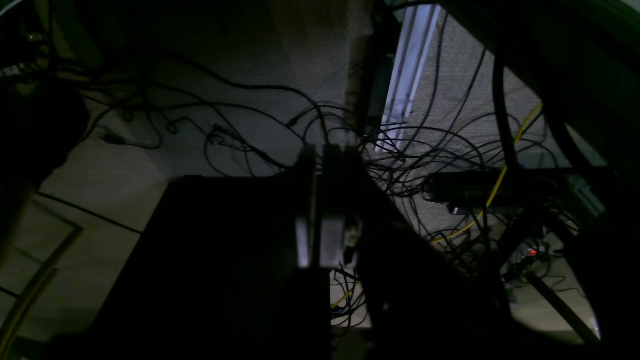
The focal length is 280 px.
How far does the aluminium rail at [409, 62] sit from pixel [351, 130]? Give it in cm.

approx 22.0cm

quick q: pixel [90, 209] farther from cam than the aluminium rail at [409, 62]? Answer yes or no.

Yes

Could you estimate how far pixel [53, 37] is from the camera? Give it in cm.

Around 63.0cm.

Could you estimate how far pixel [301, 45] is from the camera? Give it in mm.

Around 612mm.

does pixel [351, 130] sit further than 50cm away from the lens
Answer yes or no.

Yes

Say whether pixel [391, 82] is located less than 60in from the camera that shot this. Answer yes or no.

Yes

